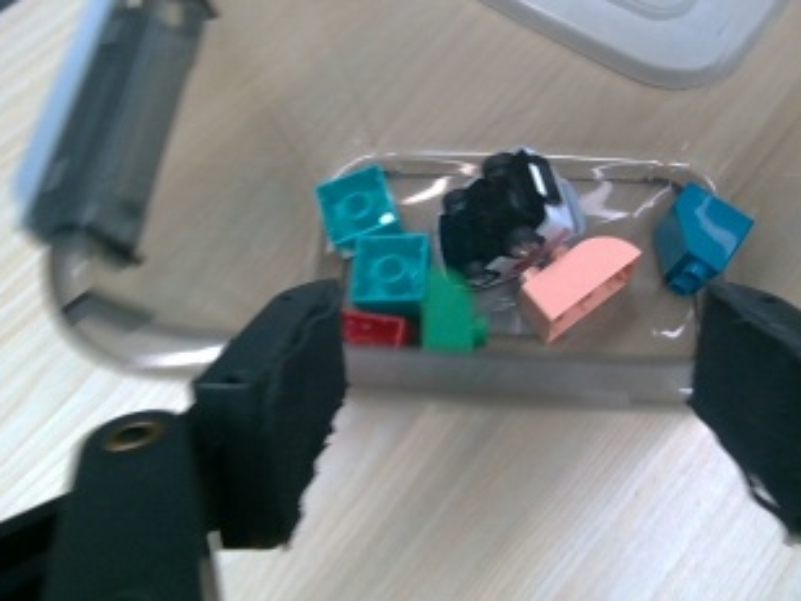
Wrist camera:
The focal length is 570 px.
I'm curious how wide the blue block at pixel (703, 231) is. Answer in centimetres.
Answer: 3.4 cm
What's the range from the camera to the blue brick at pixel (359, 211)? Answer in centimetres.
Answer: 26.1 cm
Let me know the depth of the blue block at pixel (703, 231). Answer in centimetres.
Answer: 23.1 cm
